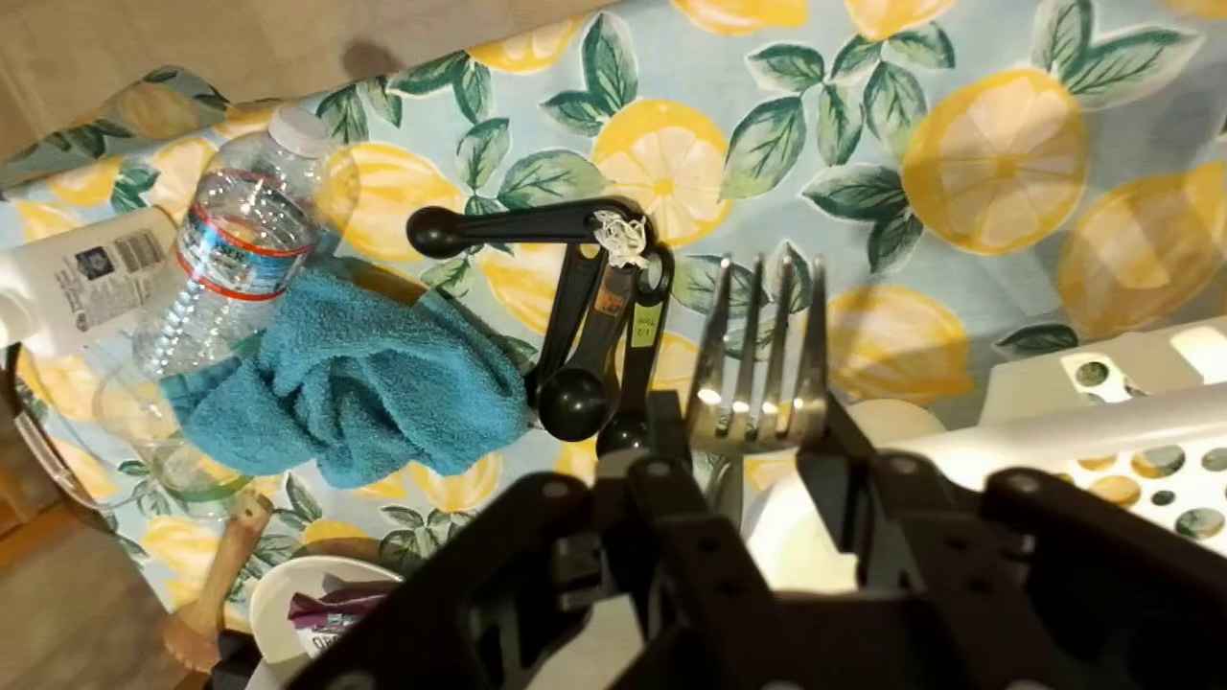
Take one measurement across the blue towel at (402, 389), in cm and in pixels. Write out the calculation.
Actual size ≈ 18.1 cm
Opposite edges: (223, 362), (526, 409)
Size in pixels = √((526 − 223)² + (409 − 362)²) = 307 px
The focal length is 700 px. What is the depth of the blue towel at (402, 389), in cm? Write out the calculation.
Distance = focal length × actual size ÷ size in pixels = 700 × 18.1 ÷ 307 = 41.3 cm
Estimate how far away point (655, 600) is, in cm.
10.6
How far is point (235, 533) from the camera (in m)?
0.54
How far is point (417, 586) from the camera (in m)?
0.10
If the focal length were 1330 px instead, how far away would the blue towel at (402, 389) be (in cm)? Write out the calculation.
Distance = focal length × actual size ÷ size in pixels = 1330 × 18.1 ÷ 307 = 78.4 cm
